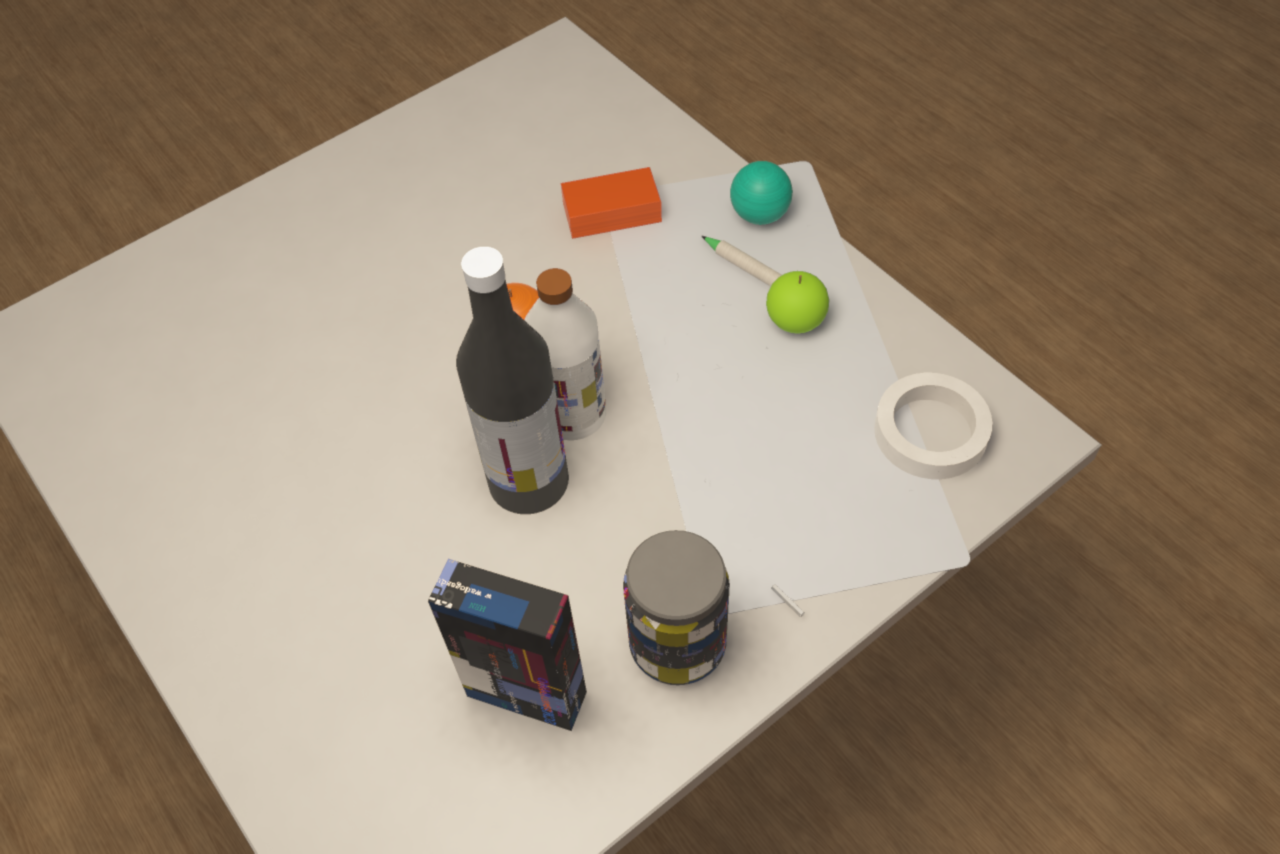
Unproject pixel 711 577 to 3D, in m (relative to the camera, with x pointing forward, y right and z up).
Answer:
(0.912, 0.055, -0.115)

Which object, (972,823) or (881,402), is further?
(972,823)

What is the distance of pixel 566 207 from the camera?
1276 mm

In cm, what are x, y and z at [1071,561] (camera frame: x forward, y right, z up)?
(172.0, 62.2, -19.4)

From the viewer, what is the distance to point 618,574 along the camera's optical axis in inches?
41.74

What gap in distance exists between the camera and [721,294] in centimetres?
123.8

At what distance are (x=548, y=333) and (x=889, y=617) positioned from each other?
38.2 centimetres

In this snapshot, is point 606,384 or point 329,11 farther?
point 329,11

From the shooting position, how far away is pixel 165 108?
2347 mm

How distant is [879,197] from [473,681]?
1446mm

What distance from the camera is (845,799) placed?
1.539 meters

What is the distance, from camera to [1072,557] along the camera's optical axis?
172.3cm

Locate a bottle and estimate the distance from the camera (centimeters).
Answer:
(571, 353), 103.4 centimeters

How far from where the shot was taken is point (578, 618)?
1.037 m

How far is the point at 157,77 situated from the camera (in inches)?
94.55

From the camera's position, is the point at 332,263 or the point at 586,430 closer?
the point at 586,430

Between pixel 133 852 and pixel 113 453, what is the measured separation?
0.661 metres

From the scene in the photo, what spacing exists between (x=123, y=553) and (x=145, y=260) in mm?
366
